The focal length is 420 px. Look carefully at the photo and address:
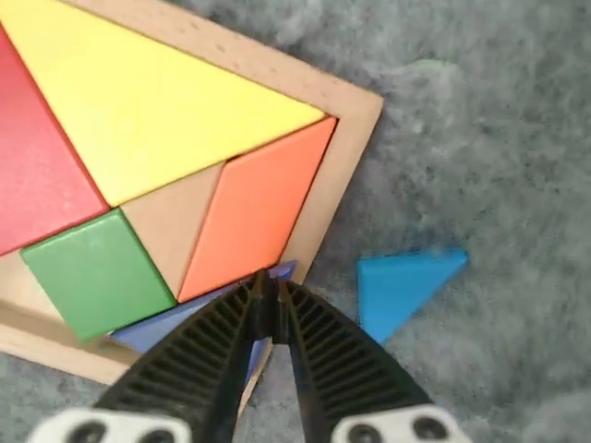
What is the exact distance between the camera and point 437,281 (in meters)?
0.137

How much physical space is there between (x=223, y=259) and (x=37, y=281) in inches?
2.59

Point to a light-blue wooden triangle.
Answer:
(397,287)

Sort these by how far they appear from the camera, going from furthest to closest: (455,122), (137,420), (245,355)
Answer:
(455,122), (245,355), (137,420)

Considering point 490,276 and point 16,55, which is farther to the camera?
point 490,276

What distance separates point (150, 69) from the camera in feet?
0.382

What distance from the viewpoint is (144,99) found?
11.8cm

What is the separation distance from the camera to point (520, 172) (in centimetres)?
13.3

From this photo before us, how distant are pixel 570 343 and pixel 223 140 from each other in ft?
0.462

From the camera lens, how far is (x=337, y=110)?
12.0 cm

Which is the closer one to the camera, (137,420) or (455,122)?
(137,420)

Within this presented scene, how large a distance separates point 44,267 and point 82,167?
0.116 ft

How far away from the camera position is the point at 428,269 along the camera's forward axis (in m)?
0.136

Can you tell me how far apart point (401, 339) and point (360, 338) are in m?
0.057

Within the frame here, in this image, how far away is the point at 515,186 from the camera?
0.134m

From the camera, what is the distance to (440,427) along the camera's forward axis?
7.5cm

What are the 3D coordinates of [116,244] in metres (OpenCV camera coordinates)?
(-0.058, 0.007, 0.129)

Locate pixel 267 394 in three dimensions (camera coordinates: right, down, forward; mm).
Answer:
(-14, 65, 156)
